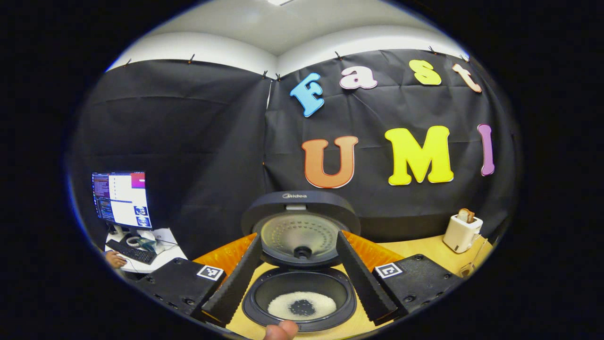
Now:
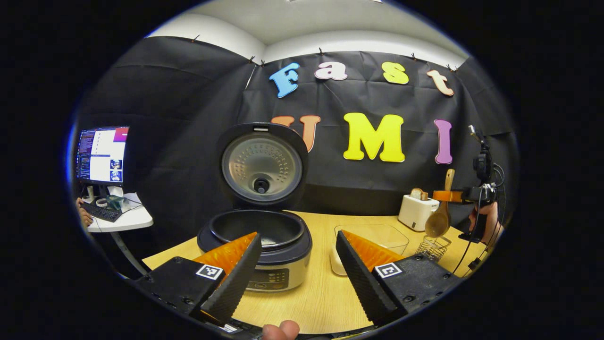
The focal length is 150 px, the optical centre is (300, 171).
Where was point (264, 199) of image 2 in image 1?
[307, 261]
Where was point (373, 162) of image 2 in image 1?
[421, 185]
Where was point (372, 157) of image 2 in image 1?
[420, 179]
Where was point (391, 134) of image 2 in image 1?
[438, 150]
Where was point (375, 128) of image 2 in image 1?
[421, 145]
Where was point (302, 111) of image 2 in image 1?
[336, 131]
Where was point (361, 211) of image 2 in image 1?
[408, 238]
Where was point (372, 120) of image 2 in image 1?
[417, 135]
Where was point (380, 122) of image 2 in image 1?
[425, 137]
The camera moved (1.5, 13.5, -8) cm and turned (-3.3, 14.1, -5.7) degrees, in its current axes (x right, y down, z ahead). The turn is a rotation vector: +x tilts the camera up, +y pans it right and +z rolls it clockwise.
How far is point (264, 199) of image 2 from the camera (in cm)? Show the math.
In image 1: (307, 261)
Lens distortion: too large to triangulate
Estimated depth ≈ 36.5 cm
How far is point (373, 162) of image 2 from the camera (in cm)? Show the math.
In image 1: (421, 185)
Lens distortion: too large to triangulate
Estimated depth ≈ 68.7 cm
